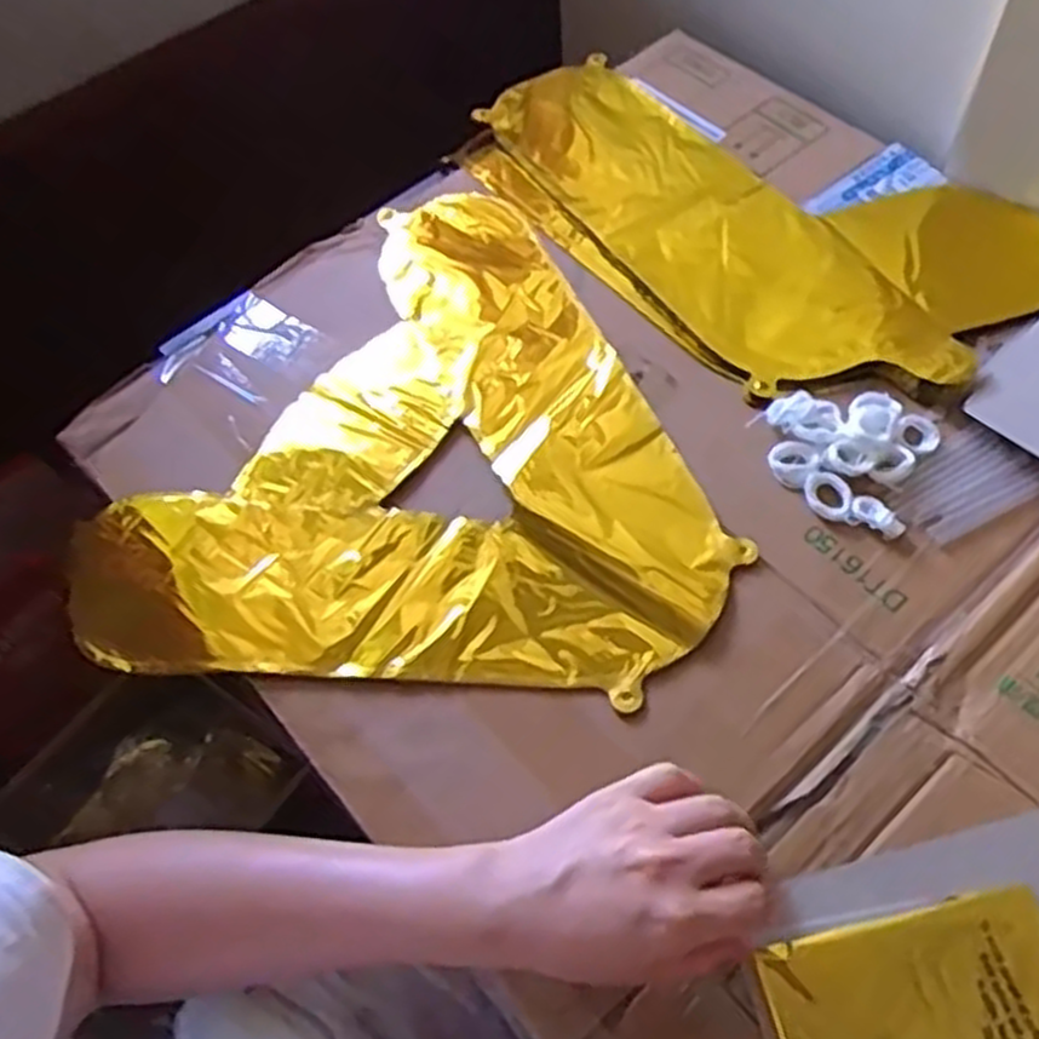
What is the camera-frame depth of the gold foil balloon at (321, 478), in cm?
56.0
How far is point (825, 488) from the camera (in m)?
0.53
